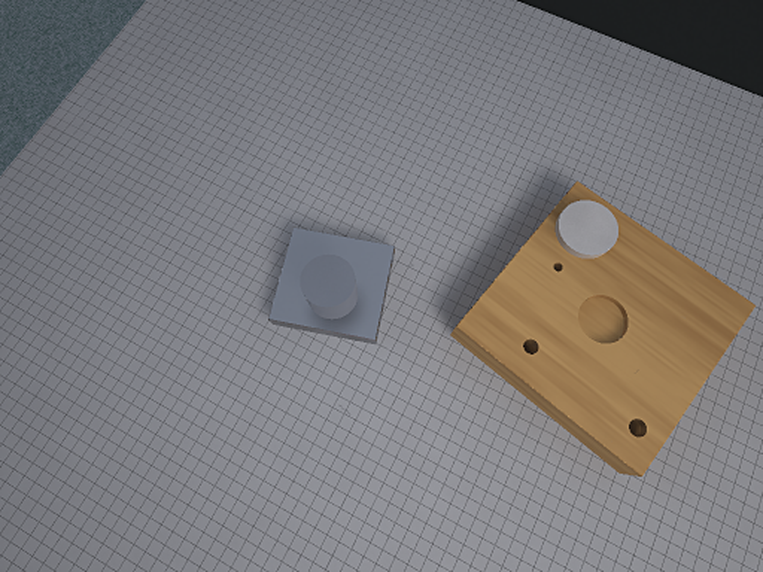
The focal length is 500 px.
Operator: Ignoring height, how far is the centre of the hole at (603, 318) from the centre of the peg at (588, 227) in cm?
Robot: Approx. 5.7 centimetres.
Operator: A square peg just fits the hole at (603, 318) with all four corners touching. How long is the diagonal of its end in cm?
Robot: Approx. 3.0 centimetres.
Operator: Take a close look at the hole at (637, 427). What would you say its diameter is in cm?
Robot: Approx. 1.0 centimetres.
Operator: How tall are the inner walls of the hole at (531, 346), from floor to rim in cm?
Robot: Approx. 1.7 centimetres.
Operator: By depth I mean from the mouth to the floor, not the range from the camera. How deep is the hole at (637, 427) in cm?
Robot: Approx. 1.3 centimetres.
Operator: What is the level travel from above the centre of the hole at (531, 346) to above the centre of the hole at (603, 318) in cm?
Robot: Approx. 4.8 centimetres.
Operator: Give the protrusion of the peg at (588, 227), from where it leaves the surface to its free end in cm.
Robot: Approx. 0.6 centimetres.
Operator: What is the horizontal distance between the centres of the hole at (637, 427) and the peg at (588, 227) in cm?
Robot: Approx. 12.1 centimetres.
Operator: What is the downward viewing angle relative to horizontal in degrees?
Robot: Approx. 73°.
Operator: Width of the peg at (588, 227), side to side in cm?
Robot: Approx. 3.7 centimetres.
